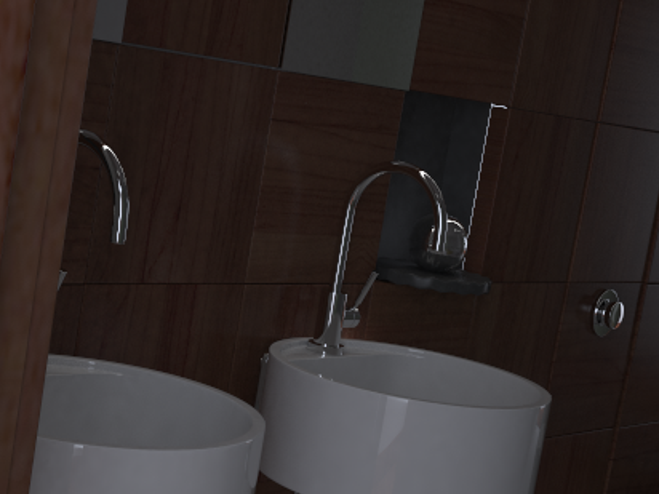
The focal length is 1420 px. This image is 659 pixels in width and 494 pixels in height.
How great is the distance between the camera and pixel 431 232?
240 centimetres

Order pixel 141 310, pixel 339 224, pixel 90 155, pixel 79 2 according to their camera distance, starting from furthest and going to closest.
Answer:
pixel 339 224 → pixel 141 310 → pixel 90 155 → pixel 79 2

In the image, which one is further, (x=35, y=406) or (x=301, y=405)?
(x=301, y=405)

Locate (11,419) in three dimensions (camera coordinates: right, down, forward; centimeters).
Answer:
(-21, 11, 92)

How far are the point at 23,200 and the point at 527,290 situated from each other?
6.30 feet

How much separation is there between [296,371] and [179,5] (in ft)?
1.72

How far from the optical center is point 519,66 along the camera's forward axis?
2553 millimetres

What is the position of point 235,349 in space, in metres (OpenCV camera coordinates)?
(-0.14, 0.15, 2.11)

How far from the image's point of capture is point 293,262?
218 cm

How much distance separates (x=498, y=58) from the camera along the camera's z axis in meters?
2.50

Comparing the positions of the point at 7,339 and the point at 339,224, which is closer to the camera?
the point at 7,339

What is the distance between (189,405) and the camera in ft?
5.79

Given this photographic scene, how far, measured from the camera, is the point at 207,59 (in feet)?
6.38

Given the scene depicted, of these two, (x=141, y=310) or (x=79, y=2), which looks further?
(x=141, y=310)

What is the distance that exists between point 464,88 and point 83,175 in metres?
0.85

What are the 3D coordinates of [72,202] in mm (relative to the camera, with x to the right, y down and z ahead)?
(-330, -58, 1805)

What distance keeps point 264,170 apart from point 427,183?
0.24 m

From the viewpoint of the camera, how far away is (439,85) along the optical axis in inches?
93.6

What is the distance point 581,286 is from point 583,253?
7 centimetres

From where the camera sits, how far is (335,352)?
2.18 metres

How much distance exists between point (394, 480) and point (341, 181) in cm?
53

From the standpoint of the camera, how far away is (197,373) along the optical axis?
2.05m

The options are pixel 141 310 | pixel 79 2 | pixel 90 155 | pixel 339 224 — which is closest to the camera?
pixel 79 2
